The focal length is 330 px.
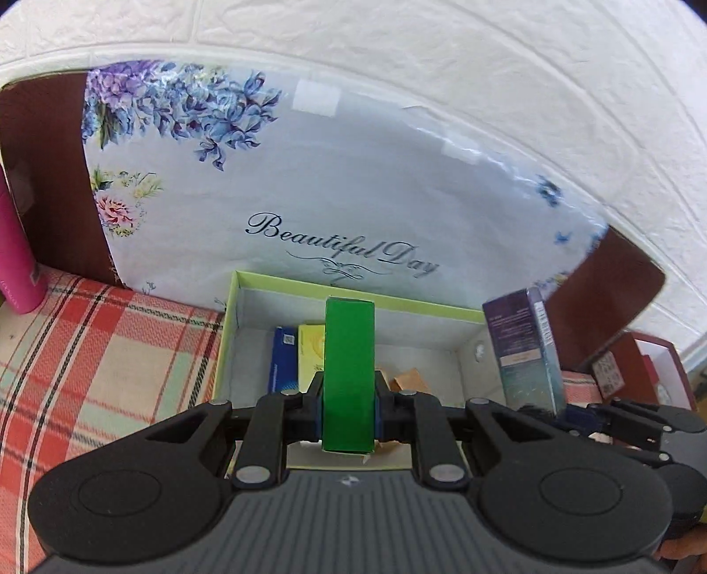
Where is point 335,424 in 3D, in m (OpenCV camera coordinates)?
(-0.005, 0.043, 0.106)

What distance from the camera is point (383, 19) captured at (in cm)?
15.6

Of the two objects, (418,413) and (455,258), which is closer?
(418,413)

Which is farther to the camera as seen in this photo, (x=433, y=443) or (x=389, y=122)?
(x=389, y=122)

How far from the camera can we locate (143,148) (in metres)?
0.197

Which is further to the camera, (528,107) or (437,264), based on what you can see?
(437,264)

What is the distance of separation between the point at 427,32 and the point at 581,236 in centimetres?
23.0

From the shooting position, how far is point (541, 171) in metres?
0.228

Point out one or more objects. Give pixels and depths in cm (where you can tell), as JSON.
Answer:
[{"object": "open tray", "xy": [354, 297]}, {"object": "green box", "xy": [349, 375], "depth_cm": 11.3}]

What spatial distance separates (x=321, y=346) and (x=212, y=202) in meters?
0.164

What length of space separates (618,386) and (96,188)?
75.2 centimetres

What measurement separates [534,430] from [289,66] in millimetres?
241

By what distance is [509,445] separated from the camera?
0.067 m

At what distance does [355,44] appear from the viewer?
0.562 ft

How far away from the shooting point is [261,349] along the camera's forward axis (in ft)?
1.060

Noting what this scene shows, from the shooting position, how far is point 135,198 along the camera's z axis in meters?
0.230

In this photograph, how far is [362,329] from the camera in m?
0.121

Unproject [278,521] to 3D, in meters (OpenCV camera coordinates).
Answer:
(-0.013, 0.040, 0.048)
